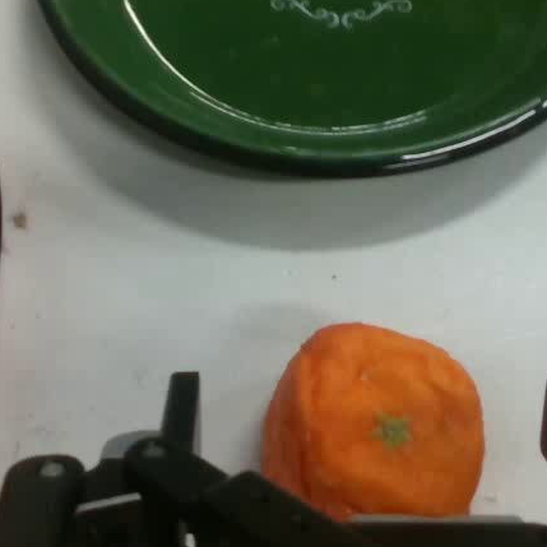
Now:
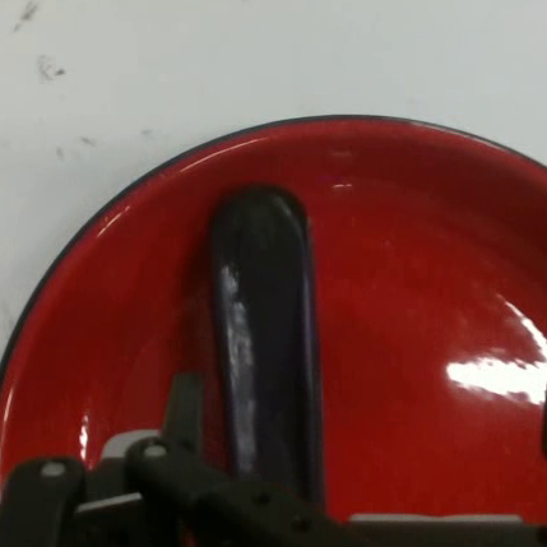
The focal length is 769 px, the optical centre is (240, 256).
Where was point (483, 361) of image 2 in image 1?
out of view
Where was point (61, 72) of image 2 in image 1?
out of view
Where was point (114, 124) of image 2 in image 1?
out of view
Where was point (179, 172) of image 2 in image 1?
out of view
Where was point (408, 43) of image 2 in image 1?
out of view
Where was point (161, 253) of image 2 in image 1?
out of view
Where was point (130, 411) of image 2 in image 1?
out of view
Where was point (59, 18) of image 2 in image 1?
out of view
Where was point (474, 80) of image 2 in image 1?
out of view
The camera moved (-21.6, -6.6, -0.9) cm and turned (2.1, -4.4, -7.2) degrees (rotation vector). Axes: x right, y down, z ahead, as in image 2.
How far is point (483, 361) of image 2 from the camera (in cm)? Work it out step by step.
Same point in image 1: out of view, so can't triangulate
Estimated depth ≈ 29.0 cm
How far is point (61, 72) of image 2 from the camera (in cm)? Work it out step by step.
Same point in image 1: out of view, so can't triangulate
Estimated depth ≈ 35.4 cm
